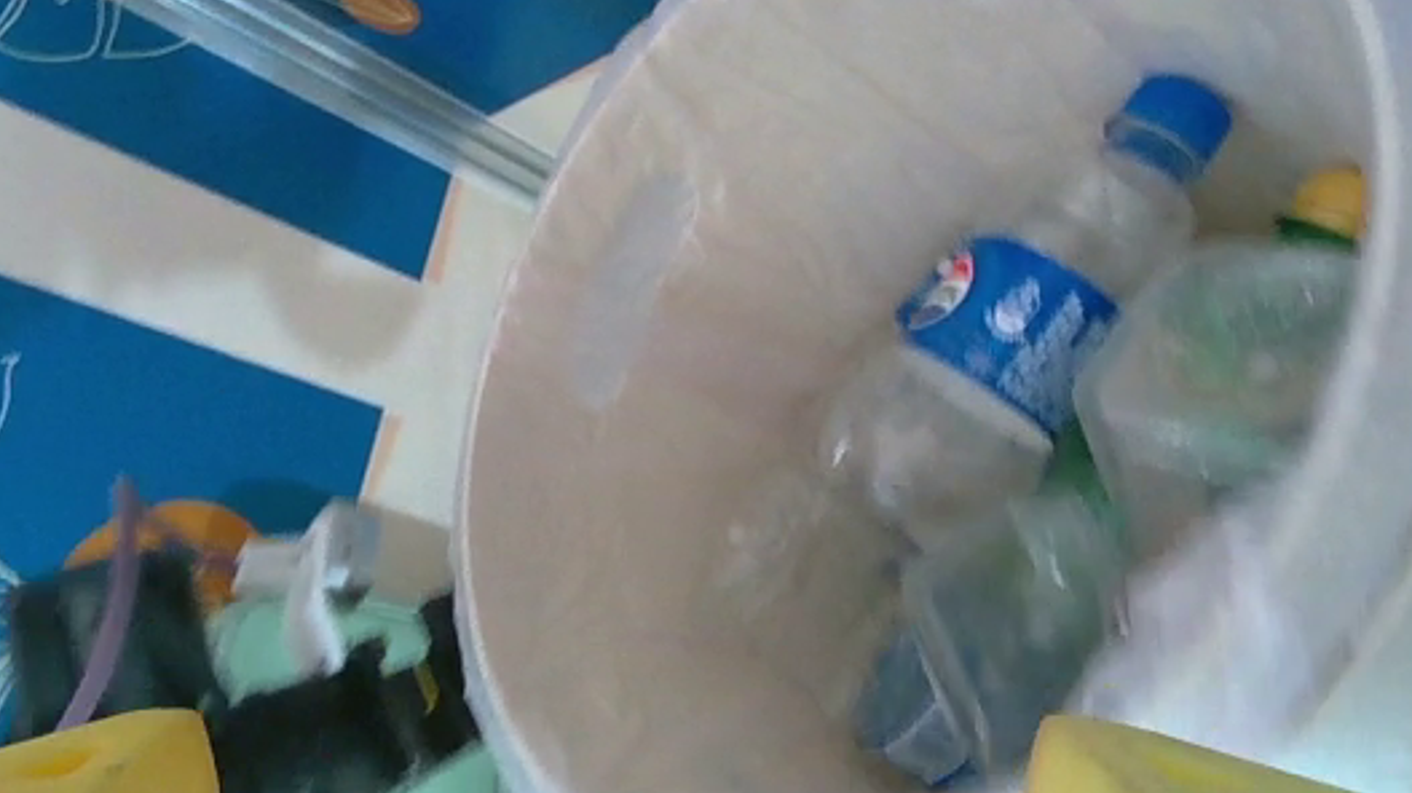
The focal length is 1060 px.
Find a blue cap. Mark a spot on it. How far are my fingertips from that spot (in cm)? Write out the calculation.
Where the fingertips would meet: at (621, 765), depth ≈ 9.4 cm
Blue cap: at (1185, 108), depth ≈ 30.0 cm
Ahead = object depth - fingertip depth = 30.0 - 9.4 = 20.6 cm
Right of the fingertips ≈ 16.5 cm
Down from the fingertips ≈ -11.4 cm
Straight-line distance = √(ahead² + right² + down²) = √(20.6² + 16.5² + (-11.4)²) = 28.8 cm
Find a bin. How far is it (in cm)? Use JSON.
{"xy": [906, 54], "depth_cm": 33.8}
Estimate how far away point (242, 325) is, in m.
0.765
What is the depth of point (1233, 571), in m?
0.150
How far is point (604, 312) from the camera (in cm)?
37.4
